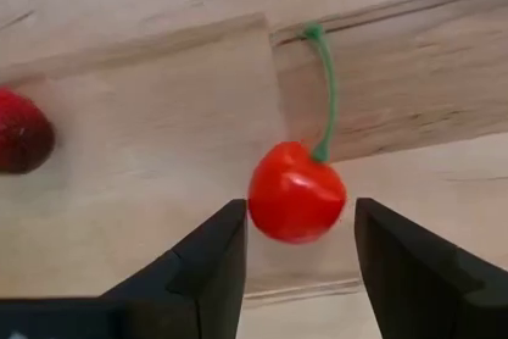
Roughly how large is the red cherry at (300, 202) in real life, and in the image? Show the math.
Actual span ≈ 2.5 cm
Endpoints: (256, 168), (332, 226)
Span in pixels = √((332 - 256)² + (226 - 168)²) = 96 px
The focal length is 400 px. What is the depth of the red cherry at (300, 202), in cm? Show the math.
Depth = focal length × actual span / span in pixels = 400 × 2.5 / 96 = 10.4 cm
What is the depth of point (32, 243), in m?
0.123
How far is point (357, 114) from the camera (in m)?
0.106
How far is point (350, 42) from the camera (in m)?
0.098
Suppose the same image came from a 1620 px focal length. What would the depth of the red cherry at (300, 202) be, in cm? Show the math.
Depth = focal length × actual span / span in pixels = 1620 × 2.5 / 96 = 42.2 cm
